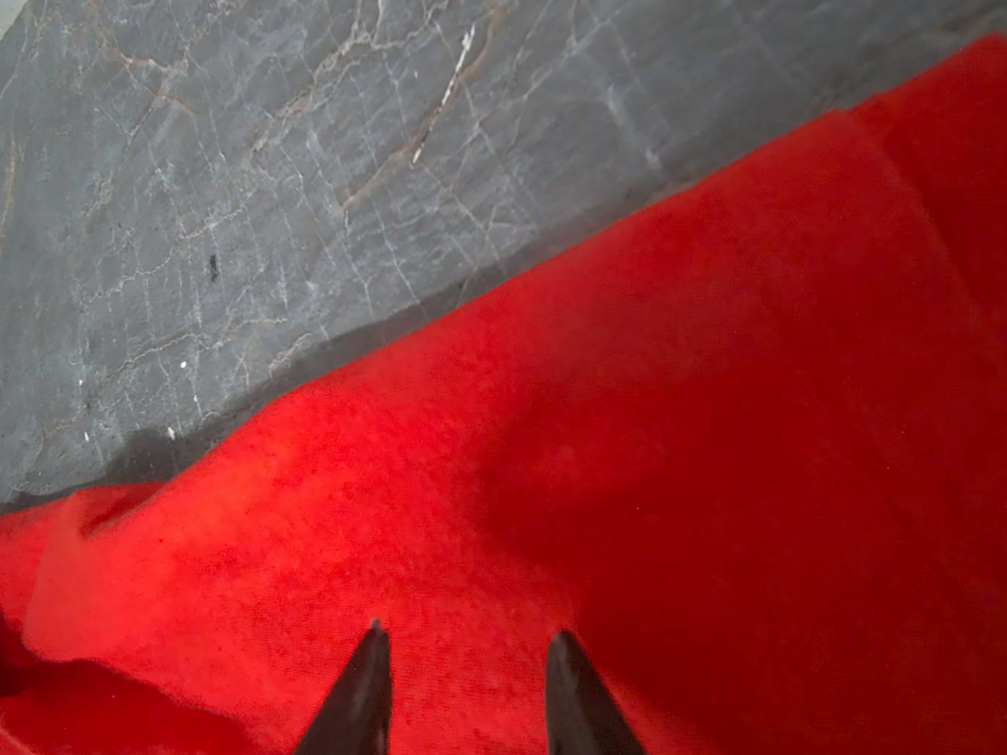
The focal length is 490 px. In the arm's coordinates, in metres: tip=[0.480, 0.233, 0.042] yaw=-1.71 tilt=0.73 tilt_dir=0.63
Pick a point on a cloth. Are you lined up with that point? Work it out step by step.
Cloth: pixel (795, 444)
Spot straight below the gripper: (500, 621)
Offset right in the picture ≈ 0.054 m
Offset up in the picture ≈ 0.038 m
Picture right, in the arm's axes = (cos(yaw), sin(yaw)) = (cos(-1.71), sin(-1.71)) = (-0.139, -0.990)
Picture up, in the arm's axes = (-sin(yaw), cos(yaw)) = (0.990, -0.139)
Move = offset right · picture right + offset up · picture up = 0.054 · (-0.139, -0.990) + 0.038 · (0.990, -0.139) = (0.030, -0.059) m
Goal = tip + move = (0.480, 0.233) + (0.030, -0.059) = (0.510, 0.174) m
Length of the move = √(0.030² + (-0.059)²) = 0.066 m
Lined up (within 0.02 m)? 0.066 ≥ 0.02, so no
